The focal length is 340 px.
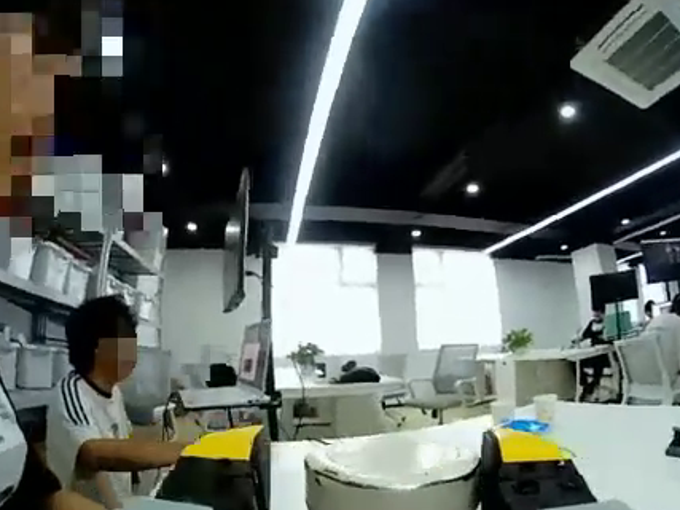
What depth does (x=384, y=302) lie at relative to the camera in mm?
4880

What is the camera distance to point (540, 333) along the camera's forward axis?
187.79 inches

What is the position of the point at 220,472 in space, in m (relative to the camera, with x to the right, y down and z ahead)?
(-0.034, 0.057, 0.072)

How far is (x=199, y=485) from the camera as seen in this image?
6.6 centimetres

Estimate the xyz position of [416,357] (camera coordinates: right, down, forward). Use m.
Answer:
(1.088, 1.467, 4.570)

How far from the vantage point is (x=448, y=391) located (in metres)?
2.674

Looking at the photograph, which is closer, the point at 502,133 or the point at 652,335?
the point at 652,335

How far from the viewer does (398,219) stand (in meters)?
4.438

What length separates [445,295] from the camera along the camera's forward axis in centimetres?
505.4

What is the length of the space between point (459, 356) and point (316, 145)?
7.313ft

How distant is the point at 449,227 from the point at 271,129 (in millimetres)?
2867

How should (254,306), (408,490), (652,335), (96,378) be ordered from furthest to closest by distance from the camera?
(254,306)
(652,335)
(96,378)
(408,490)

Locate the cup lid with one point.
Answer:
(394, 467)

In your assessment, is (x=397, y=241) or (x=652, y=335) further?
(x=397, y=241)

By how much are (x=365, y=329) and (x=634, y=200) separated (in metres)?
4.541

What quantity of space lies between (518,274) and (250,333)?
5.273 metres

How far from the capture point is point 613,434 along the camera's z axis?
0.493 meters

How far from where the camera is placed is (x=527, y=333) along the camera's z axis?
12.505ft
